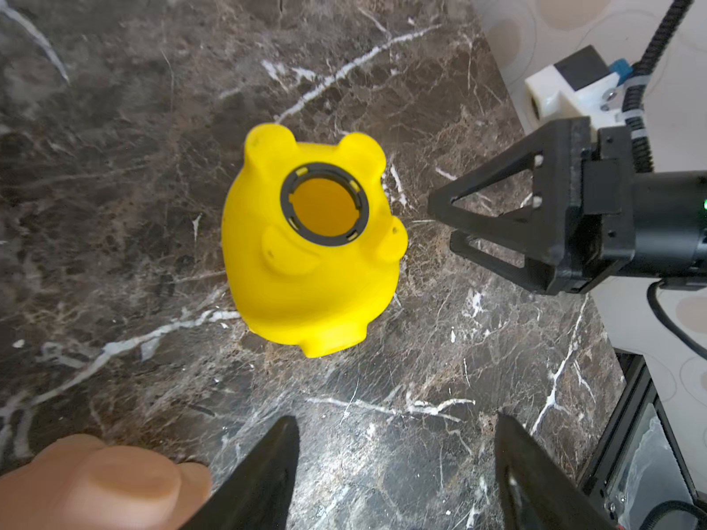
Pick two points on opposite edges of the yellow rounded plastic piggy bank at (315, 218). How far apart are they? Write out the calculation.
Actual span ≈ 10.1 cm
Edge pixels: (302, 350), (324, 144)
Span in the image = sqrt((324 - 302)^2 + (350 - 144)^2) = 207 px
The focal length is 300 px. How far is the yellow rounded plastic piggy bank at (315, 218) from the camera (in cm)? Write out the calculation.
Depth = focal length * actual span / span in the image = 300 * 10.1 / 207 = 14.6 cm
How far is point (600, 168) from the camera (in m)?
0.144
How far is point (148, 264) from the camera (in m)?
0.189
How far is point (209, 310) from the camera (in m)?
0.202
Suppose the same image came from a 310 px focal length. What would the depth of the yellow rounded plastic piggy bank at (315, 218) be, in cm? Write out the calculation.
Depth = focal length * actual span / span in the image = 310 * 10.1 / 207 = 15.1 cm
